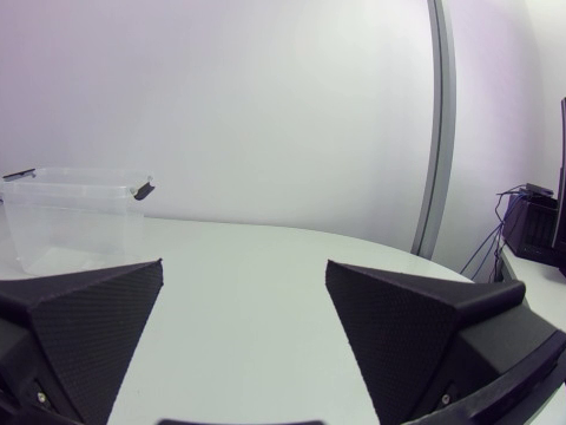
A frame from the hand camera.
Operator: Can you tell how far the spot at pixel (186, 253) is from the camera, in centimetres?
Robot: 55.5cm
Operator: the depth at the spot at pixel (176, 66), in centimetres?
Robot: 64.4cm
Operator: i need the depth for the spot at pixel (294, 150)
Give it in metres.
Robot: 0.785m
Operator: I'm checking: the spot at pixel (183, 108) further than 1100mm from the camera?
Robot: no
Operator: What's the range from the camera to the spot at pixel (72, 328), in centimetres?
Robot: 4.2cm
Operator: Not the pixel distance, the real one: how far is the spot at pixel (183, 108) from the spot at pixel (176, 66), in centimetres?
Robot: 12.9cm
